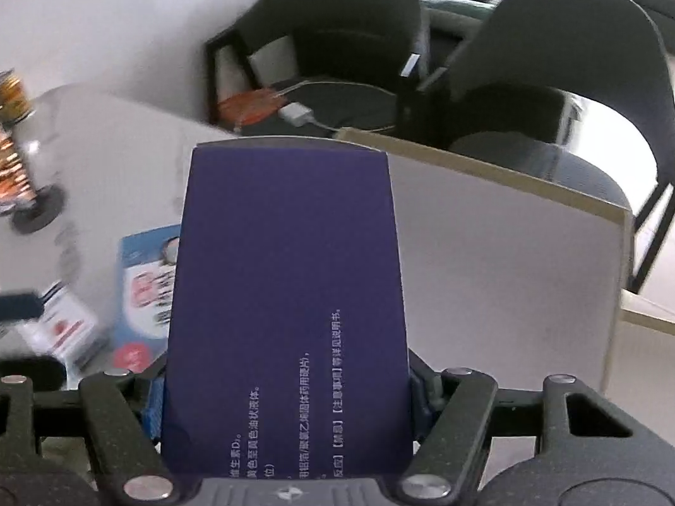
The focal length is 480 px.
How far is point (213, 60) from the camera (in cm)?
107.4
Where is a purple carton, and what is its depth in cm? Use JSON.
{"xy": [289, 379], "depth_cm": 10.5}
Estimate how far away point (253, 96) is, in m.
1.205
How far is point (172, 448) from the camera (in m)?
0.097
